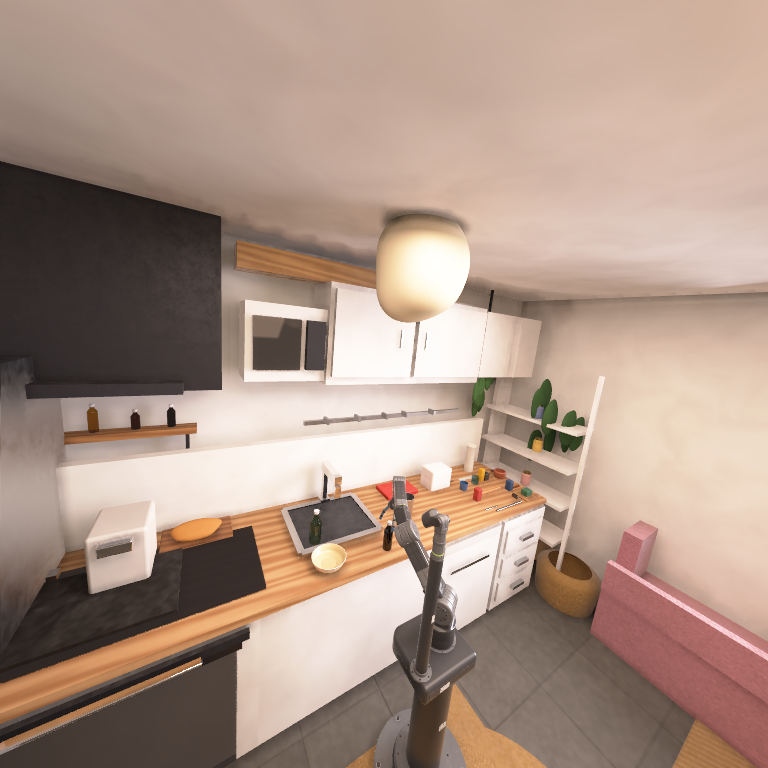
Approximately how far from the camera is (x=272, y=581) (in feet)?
4.879

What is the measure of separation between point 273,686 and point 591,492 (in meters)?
3.012

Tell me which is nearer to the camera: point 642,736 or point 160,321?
point 160,321

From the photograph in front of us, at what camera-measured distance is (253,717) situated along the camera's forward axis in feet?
4.755

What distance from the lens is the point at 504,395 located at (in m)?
3.430

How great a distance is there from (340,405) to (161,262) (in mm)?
1513

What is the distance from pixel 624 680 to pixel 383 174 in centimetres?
335.6

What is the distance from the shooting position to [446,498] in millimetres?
2404

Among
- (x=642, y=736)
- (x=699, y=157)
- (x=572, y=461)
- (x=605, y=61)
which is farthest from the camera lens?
(x=572, y=461)

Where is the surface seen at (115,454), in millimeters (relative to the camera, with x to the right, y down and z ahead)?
(-1639, 430, 1789)

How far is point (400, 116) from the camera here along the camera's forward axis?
694mm

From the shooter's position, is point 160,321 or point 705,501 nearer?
point 160,321

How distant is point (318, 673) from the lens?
1.613m

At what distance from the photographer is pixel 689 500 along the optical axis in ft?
7.606

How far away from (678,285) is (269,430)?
3.112m

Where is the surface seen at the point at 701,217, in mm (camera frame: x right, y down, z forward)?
(1130, -593, 1043)

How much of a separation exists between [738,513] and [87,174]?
13.891 feet

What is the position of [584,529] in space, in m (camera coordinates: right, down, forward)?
(2.027, 1.471, 2.963)

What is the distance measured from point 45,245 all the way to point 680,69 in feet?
6.781

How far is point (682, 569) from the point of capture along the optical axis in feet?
7.735

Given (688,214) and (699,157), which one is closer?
(699,157)

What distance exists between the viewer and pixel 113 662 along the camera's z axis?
108.7 centimetres

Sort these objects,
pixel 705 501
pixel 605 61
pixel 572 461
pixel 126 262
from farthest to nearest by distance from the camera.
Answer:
pixel 572 461
pixel 705 501
pixel 126 262
pixel 605 61
